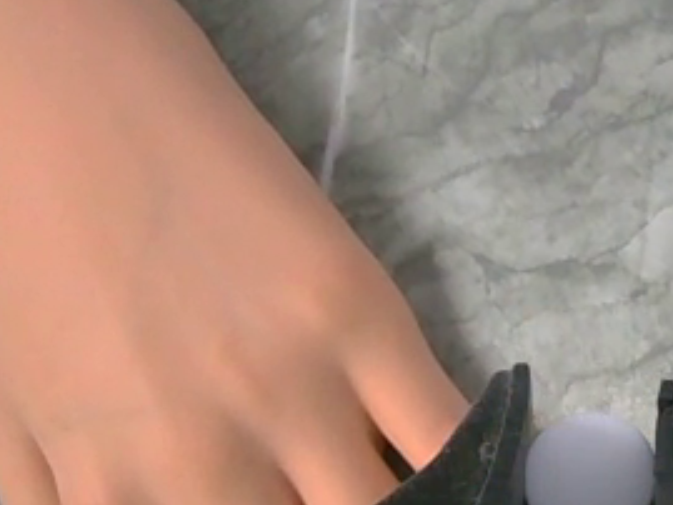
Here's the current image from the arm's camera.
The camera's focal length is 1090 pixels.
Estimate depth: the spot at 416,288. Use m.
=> 0.206 m
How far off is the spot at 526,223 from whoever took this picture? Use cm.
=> 19.5 cm
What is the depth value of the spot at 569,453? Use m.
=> 0.122 m
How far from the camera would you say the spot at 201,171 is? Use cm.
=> 19.7 cm
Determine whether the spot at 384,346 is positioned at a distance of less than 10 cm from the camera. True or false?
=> false
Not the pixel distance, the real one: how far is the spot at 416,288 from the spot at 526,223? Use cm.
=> 2.5 cm
